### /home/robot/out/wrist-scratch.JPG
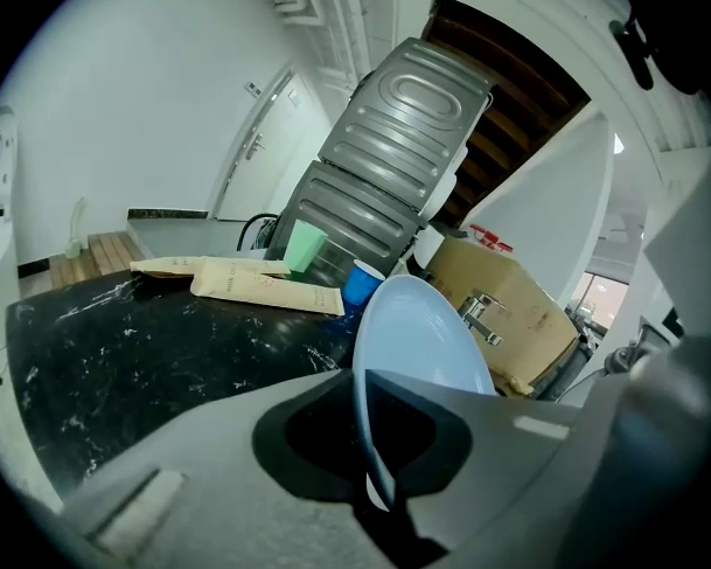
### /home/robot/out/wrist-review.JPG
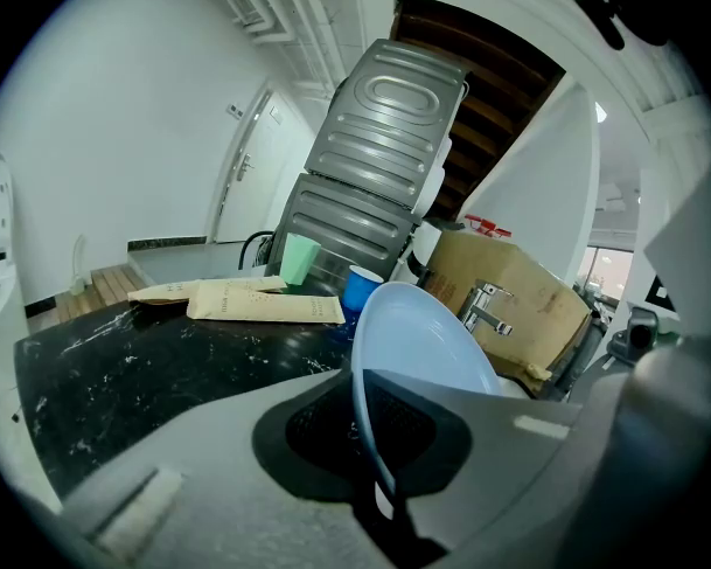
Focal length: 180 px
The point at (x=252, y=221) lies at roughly 2.268 m from the camera.
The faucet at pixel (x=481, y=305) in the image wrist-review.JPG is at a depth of 0.358 m.
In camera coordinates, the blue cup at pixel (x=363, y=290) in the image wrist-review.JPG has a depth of 0.336 m.
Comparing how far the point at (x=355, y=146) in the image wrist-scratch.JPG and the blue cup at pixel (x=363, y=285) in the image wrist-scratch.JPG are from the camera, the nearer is the blue cup at pixel (x=363, y=285) in the image wrist-scratch.JPG.
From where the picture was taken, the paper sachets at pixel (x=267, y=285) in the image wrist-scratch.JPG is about 0.196 m away.
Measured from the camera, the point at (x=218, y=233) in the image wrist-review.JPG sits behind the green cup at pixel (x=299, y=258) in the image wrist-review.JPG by 1.454 m.
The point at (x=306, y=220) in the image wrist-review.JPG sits 0.666 m from the camera.
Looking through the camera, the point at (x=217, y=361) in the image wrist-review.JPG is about 0.120 m away.
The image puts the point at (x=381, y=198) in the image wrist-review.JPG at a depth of 0.623 m.
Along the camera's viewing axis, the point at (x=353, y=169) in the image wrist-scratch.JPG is 0.594 m out.
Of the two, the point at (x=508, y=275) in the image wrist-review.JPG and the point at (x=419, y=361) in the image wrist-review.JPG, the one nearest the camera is the point at (x=419, y=361) in the image wrist-review.JPG.
